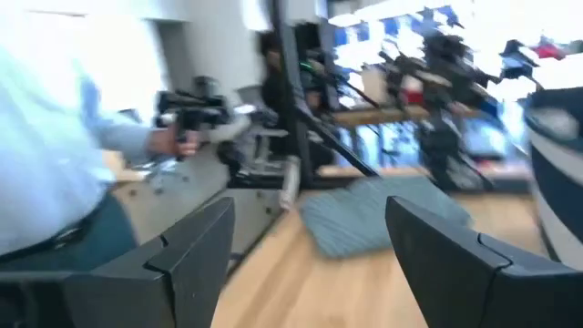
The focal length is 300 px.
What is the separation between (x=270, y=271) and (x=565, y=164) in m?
0.455

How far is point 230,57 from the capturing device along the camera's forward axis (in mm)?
4959

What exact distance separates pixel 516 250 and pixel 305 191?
809 millimetres

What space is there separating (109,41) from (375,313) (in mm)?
4970

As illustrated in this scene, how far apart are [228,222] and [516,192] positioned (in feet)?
2.532

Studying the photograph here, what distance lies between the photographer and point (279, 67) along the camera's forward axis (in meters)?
0.781

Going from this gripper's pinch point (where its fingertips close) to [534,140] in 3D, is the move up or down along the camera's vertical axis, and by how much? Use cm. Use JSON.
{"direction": "up", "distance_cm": 4.5}

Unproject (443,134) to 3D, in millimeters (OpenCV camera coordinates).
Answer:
(351, -64, 679)

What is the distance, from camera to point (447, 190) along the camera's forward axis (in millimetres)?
711

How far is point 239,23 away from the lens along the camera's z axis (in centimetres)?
477.9

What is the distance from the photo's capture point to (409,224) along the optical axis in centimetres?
9.3

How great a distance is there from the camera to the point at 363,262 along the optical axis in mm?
531

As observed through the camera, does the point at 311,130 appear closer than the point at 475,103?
No

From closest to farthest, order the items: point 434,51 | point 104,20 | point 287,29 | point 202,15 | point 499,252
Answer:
1. point 499,252
2. point 434,51
3. point 287,29
4. point 104,20
5. point 202,15

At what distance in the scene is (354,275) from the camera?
504 mm

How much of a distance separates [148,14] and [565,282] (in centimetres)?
547.8

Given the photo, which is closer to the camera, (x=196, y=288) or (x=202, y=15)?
(x=196, y=288)

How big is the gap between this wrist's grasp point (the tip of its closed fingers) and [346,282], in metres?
0.430

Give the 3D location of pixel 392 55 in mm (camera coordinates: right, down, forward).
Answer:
(192, -202, 557)

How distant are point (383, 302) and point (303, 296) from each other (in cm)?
12.3

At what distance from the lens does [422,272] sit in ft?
0.285

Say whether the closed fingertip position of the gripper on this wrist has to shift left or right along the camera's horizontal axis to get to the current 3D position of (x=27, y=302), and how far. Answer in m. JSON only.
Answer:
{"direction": "left", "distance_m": 0.042}

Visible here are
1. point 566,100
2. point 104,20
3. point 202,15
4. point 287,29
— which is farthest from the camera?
point 202,15

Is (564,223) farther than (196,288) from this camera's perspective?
Yes

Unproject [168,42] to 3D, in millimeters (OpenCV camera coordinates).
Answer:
(-2091, -2047, 5038)

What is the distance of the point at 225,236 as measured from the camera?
89 millimetres

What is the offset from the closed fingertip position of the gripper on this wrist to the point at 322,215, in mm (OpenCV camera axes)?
(59, 99, 546)
